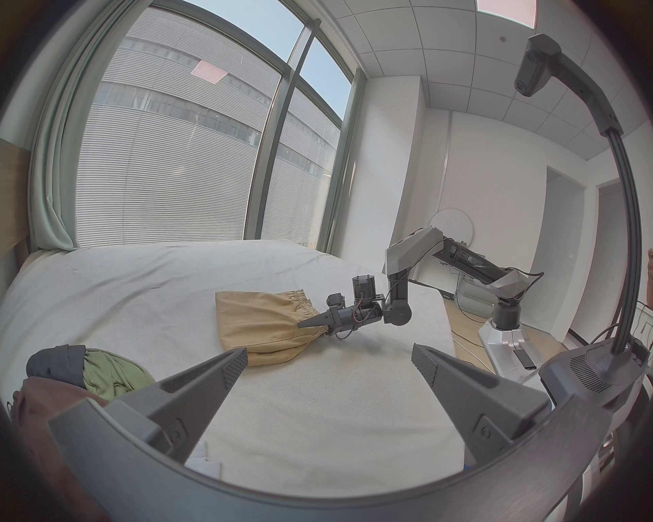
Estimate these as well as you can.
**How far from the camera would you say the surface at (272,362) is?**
12.2 in

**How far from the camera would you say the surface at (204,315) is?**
15.3 in

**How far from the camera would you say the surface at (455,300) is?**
86.4 in

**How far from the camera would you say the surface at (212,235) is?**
48.5 in

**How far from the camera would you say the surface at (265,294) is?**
19.3 in

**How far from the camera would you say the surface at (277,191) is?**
62.7 in

